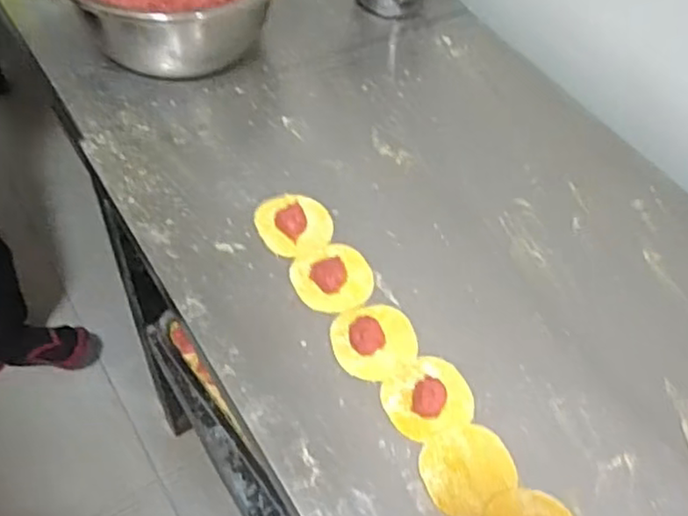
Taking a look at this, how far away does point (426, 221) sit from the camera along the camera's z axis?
759 mm

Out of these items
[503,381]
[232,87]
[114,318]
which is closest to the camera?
[503,381]

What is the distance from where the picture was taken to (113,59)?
846 millimetres

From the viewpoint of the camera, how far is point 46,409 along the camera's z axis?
1331 millimetres

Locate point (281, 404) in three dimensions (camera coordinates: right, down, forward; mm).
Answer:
(-57, 134, 614)

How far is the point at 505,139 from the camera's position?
85.2cm

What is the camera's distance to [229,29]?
33.37 inches

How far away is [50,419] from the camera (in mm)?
1322

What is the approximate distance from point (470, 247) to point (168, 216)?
330 millimetres

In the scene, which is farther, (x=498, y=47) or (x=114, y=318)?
(x=114, y=318)

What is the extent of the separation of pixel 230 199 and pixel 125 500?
0.799 meters

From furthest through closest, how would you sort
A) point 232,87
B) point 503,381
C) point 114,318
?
point 114,318
point 232,87
point 503,381

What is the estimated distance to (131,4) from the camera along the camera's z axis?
2.748 ft

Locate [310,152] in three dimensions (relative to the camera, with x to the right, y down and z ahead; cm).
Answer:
(-4.0, -12.6, 80.6)

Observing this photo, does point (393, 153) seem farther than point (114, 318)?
No

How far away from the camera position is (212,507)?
127.9cm

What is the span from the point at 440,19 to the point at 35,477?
3.562ft

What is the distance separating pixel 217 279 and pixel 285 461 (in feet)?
0.659

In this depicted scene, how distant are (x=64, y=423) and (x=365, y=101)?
90.5 cm

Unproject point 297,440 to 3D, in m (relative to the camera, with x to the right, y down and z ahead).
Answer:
(-0.041, 0.160, 0.594)

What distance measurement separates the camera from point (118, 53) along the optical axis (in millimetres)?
839

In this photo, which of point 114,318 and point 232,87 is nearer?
point 232,87

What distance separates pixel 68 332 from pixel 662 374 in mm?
1104
